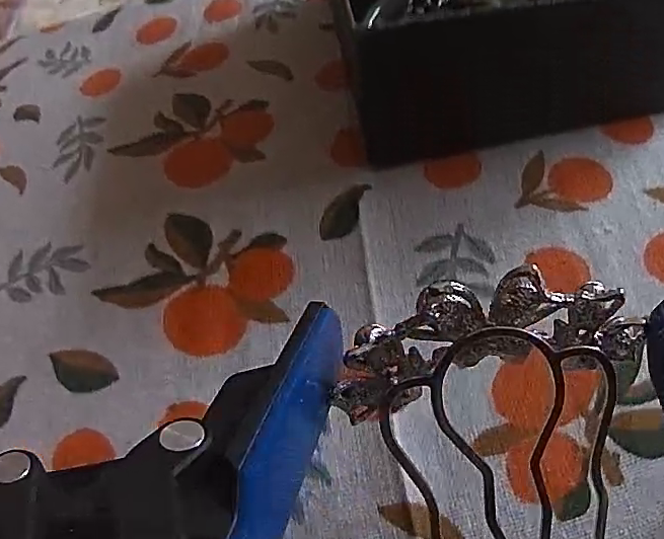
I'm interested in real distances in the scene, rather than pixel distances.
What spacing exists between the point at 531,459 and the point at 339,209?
0.10 meters

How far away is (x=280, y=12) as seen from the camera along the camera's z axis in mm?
275

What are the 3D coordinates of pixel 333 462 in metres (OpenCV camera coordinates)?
(-0.002, 0.049, 0.155)

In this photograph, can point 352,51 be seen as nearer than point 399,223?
Yes

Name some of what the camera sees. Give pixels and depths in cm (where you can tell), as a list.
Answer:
- white bedsheet (112,236): 21.0 cm
- black box (527,63): 17.7 cm
- dark bronze-toned hair comb (498,356)

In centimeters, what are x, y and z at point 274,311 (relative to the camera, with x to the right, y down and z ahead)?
(-1.7, 1.2, 18.3)

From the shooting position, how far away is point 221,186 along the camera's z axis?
0.706 ft

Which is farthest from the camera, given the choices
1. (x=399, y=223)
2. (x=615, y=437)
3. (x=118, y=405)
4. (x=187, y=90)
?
(x=187, y=90)

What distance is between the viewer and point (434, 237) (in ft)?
0.62

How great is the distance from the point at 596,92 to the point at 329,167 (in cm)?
9.5

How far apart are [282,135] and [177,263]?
0.06 metres

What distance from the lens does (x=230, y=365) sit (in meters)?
0.17

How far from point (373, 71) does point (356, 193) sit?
44 millimetres

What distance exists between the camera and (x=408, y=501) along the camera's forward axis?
0.15 m

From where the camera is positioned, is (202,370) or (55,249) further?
(55,249)

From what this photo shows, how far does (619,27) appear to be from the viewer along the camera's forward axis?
169mm

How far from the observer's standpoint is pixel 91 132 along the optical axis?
24.5cm

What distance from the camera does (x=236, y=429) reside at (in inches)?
3.48
